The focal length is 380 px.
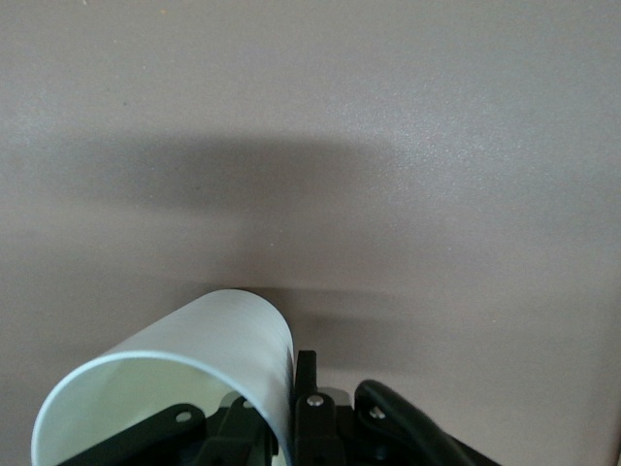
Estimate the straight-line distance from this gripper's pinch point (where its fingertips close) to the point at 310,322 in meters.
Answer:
0.025

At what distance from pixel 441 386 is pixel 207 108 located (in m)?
0.170

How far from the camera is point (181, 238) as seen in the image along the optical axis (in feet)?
0.578

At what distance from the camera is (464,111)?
158 mm

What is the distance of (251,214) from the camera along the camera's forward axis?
172 mm

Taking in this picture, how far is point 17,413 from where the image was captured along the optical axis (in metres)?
0.199

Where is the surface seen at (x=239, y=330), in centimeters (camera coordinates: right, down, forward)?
(-2.6, 3.4, 13.4)

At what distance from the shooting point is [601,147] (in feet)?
0.515

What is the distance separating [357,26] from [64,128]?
13.8 centimetres

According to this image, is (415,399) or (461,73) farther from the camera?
(415,399)

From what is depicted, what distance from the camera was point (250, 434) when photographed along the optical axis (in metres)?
0.099

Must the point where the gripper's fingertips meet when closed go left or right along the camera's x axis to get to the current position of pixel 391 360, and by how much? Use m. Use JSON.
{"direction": "right", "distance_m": 0.049}

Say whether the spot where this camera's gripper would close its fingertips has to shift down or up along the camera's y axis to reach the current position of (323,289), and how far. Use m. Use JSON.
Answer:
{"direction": "up", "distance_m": 0.034}

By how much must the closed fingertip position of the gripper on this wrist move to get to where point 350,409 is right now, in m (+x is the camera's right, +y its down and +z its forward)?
(0.023, -0.003, -0.042)

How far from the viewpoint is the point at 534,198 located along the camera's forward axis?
0.163 metres

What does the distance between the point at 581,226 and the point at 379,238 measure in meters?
0.088

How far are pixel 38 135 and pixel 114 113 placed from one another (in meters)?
0.039

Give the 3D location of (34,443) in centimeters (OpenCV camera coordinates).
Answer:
(-8.5, 6.4, 11.4)

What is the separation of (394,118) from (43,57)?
15.7 cm

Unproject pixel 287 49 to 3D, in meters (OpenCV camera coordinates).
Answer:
(-0.011, -0.079, 0.158)

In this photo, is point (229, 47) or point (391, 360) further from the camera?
point (391, 360)

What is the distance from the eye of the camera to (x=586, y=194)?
0.161 m

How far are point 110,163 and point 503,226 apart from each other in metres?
0.180

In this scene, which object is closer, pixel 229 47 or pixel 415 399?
pixel 229 47

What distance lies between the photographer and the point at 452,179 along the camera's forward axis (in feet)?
0.536
